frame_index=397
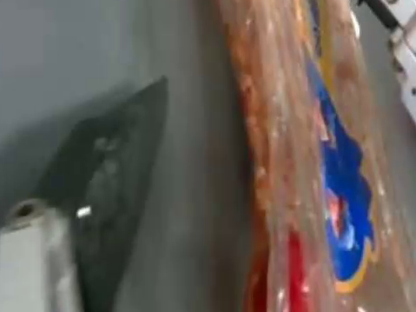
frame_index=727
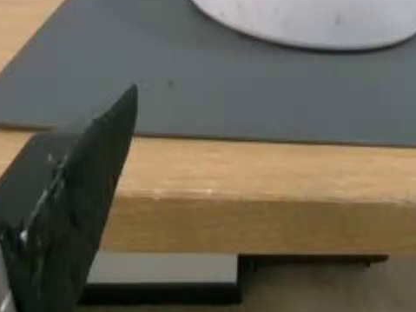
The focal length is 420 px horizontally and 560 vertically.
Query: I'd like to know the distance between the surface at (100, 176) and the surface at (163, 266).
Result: ~101.5 cm.
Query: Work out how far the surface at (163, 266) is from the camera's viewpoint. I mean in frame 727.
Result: ~110.0 cm.
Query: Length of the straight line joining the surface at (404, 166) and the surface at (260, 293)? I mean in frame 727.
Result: ~99.3 cm.
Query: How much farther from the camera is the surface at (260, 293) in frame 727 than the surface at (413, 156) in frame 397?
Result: 76.0 cm.
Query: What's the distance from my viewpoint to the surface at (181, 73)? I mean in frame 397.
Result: ~15.3 cm.
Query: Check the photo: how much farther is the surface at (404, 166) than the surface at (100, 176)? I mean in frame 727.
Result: ~8.4 cm.
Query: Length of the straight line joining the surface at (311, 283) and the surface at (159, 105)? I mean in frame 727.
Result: ~103.4 cm.
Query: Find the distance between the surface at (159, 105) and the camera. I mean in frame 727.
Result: ~22.0 cm.
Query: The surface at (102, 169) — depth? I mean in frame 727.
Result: ~10.9 cm.
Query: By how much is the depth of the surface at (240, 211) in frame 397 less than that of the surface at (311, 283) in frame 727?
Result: 100.9 cm.
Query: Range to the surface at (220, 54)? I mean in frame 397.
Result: ~17.5 cm.
